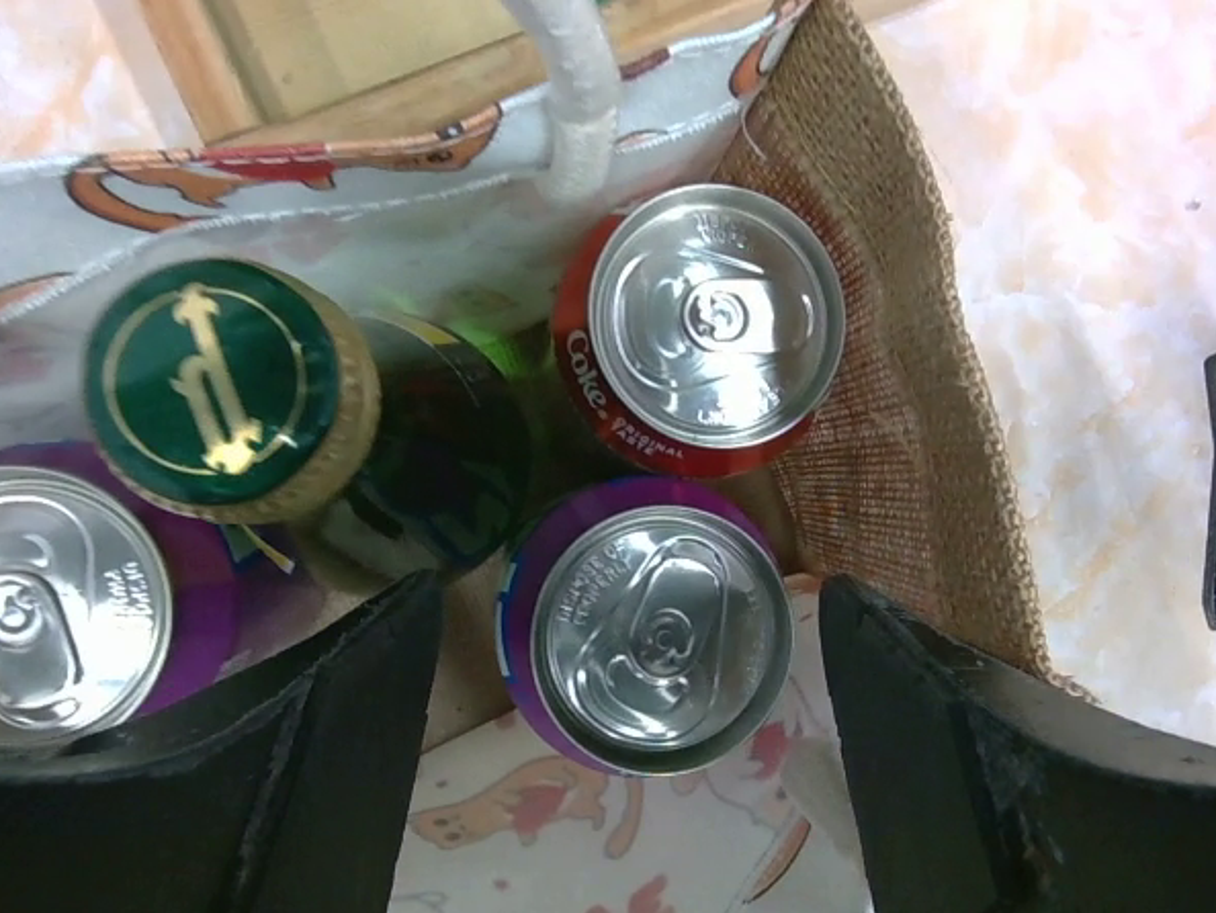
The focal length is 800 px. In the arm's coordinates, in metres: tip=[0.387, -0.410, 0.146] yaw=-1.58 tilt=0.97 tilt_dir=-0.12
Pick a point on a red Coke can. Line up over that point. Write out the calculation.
Red Coke can: at (711, 322)
Spot straight below the gripper: (625, 593)
Offset right in the image ≈ 0.018 m
Offset up in the image ≈ 0.054 m
Image right, in the arm's axes = (cos(yaw), sin(yaw)) = (cos(-1.58), sin(-1.58)) = (-0.009, -1.000)
Image up, in the arm's axes = (-sin(yaw), cos(yaw)) = (1.000, -0.009)
Move = offset right · image right + offset up · image up = 0.018 · (-0.009, -1.000) + 0.054 · (1.000, -0.009) = (0.054, -0.018) m
New position = tip + move = (0.387, -0.410) + (0.054, -0.018) = (0.441, -0.428) m
Distance to move = √(0.054² + (-0.018)²) = 0.057 m
Lined up before moving (within 0.02 m)? 0.057 ≥ 0.02, so no
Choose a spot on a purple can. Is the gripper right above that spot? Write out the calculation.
Purple can: at (652, 641)
Spot straight below the gripper: (625, 593)
Offset right in the image ≈ 0.006 m
Offset up in the image ≈ -0.009 m
Image right, in the arm's axes = (cos(yaw), sin(yaw)) = (cos(-1.58), sin(-1.58)) = (-0.009, -1.000)
Image up, in the arm's axes = (-sin(yaw), cos(yaw)) = (1.000, -0.009)
Move = offset right · image right + offset up · image up = 0.006 · (-0.009, -1.000) + (-0.009) · (1.000, -0.009) = (-0.009, -0.006) m
New position = tip + move = (0.387, -0.410) + (-0.009, -0.006) = (0.378, -0.416) m
Distance to move = √((-0.009)² + (-0.006)²) = 0.011 m
Lined up (within 0.02 m)? 0.011 < 0.02, so yes
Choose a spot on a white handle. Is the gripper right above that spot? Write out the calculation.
White handle: at (576, 93)
Spot straight below the gripper: (625, 593)
Offset right in the image ≈ -0.014 m
Offset up in the image ≈ 0.072 m
Image right, in the arm's axes = (cos(yaw), sin(yaw)) = (cos(-1.58), sin(-1.58)) = (-0.009, -1.000)
Image up, in the arm's axes = (-sin(yaw), cos(yaw)) = (1.000, -0.009)
Move = offset right · image right + offset up · image up = -0.014 · (-0.009, -1.000) + 0.072 · (1.000, -0.009) = (0.072, 0.013) m
New position = tip + move = (0.387, -0.410) + (0.072, 0.013) = (0.459, -0.397) m
Distance to move = √(0.072² + 0.013²) = 0.073 m
Lined up (within 0.02 m)? 0.073 ≥ 0.02, so no
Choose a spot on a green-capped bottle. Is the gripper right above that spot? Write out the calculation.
Green-capped bottle: at (230, 389)
Spot straight below the gripper: (625, 593)
Offset right in the image ≈ -0.049 m
Offset up in the image ≈ 0.024 m
Image right, in the arm's axes = (cos(yaw), sin(yaw)) = (cos(-1.58), sin(-1.58)) = (-0.009, -1.000)
Image up, in the arm's axes = (-sin(yaw), cos(yaw)) = (1.000, -0.009)
Move = offset right · image right + offset up · image up = -0.049 · (-0.009, -1.000) + 0.024 · (1.000, -0.009) = (0.024, 0.049) m
New position = tip + move = (0.387, -0.410) + (0.024, 0.049) = (0.411, -0.361) m
Distance to move = √(0.024² + 0.049²) = 0.055 m
Lined up (within 0.02 m)? 0.055 ≥ 0.02, so no
